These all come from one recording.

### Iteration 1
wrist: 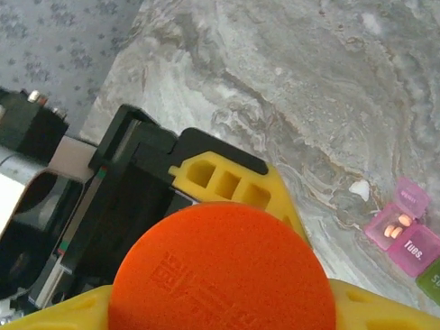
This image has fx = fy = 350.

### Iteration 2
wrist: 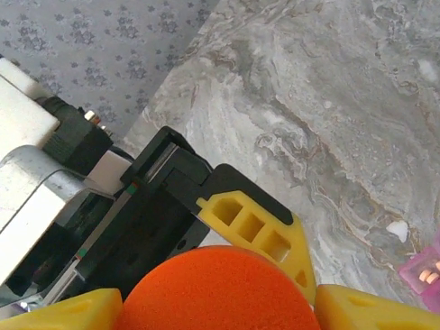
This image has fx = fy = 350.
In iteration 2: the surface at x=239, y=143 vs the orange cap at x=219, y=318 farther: surface at x=239, y=143
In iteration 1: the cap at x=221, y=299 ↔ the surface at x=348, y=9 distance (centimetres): 41.1
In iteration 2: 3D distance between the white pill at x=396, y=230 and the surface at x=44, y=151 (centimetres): 34.5
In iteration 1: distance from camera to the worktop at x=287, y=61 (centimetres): 43.5
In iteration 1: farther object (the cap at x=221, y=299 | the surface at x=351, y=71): surface at x=351, y=71
